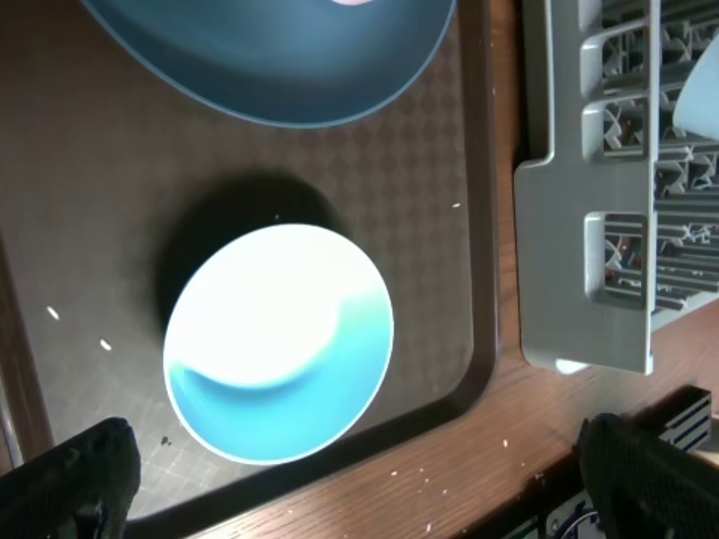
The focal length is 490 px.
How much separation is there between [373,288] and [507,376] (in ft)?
0.63

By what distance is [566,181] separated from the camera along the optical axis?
13.20 inches

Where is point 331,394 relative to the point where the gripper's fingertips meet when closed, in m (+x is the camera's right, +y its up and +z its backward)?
(-0.014, -0.037, -0.179)

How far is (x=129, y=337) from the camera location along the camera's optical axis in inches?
9.51

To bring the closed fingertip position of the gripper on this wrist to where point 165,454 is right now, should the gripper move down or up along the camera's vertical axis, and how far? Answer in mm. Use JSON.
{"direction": "down", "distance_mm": 65}

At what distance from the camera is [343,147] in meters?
0.29

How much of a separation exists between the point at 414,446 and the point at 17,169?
29.6cm

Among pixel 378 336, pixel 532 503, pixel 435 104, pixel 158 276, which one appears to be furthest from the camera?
pixel 532 503

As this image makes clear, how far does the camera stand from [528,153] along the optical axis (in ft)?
1.23

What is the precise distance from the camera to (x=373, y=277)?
26.0 cm

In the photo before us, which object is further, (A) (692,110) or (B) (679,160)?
(B) (679,160)

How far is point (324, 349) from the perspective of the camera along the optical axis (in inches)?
11.53

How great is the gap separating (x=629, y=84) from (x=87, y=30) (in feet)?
0.97

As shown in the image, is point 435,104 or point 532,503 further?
point 532,503

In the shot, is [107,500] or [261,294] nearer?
[107,500]

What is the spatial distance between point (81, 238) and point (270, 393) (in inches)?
5.07

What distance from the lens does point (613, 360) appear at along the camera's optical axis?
13.16 inches

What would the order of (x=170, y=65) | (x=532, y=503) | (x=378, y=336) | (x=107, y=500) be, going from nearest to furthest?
(x=107, y=500) → (x=170, y=65) → (x=378, y=336) → (x=532, y=503)

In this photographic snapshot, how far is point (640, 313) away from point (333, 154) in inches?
8.67

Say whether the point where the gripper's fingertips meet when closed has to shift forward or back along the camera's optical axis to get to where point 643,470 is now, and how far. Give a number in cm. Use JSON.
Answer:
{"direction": "back", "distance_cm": 1.8}

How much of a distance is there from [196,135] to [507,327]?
0.895ft

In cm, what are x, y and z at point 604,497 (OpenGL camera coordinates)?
(4.5, -4.2, -8.9)

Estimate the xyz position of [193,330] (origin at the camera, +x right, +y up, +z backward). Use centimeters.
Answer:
(-8.7, -3.2, -25.4)

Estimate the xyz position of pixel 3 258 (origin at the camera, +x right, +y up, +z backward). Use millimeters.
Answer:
(-155, 5, -209)

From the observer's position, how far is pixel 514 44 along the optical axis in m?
0.35

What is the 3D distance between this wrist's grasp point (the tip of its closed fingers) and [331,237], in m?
0.16

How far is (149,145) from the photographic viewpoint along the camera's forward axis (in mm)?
234
